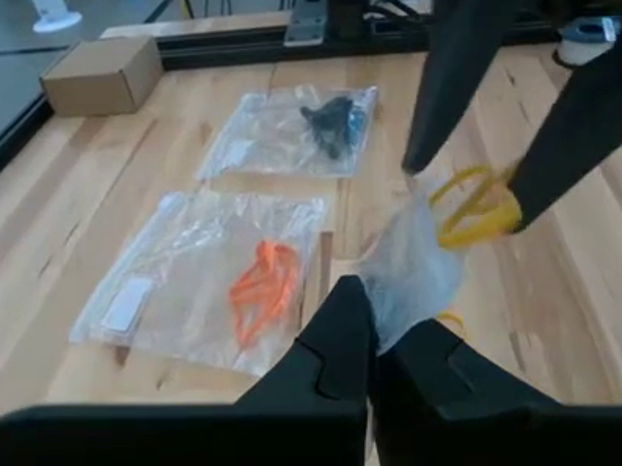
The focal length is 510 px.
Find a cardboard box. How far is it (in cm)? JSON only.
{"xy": [98, 83], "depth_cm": 57.6}
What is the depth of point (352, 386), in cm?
6.2
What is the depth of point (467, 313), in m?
0.335
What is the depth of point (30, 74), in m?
2.593
